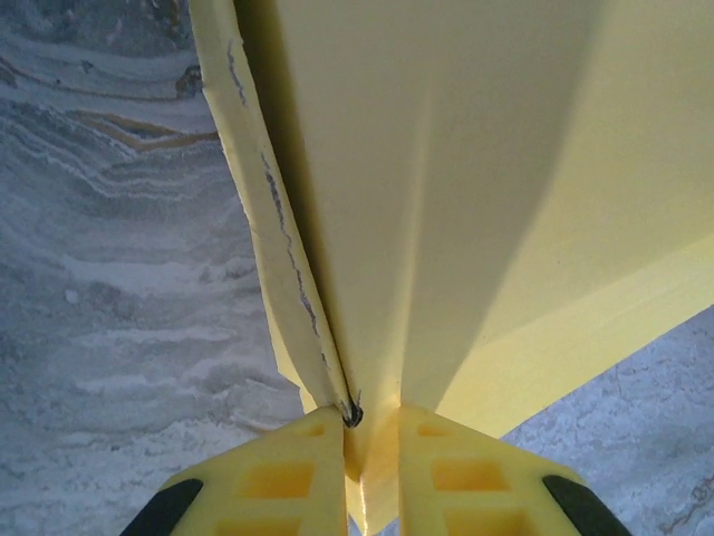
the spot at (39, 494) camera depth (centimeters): 9.0
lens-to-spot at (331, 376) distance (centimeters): 8.4
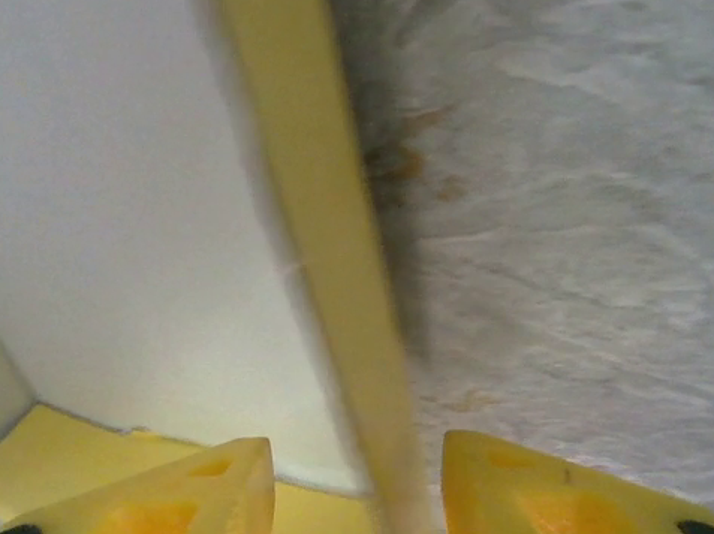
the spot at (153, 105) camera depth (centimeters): 9.1
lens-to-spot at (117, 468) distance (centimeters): 15.2
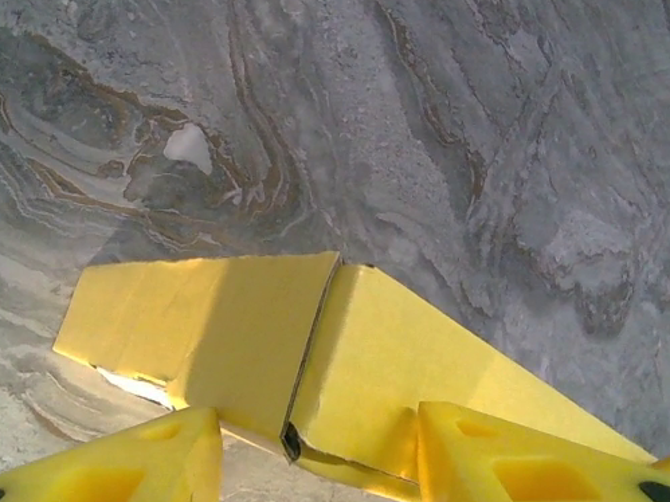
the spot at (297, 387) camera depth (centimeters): 8.6
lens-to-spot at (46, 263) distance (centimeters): 17.2
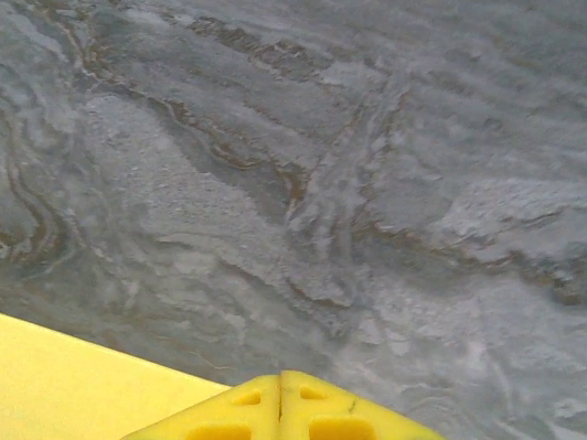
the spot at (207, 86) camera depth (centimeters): 32.6
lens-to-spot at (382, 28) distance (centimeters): 39.6
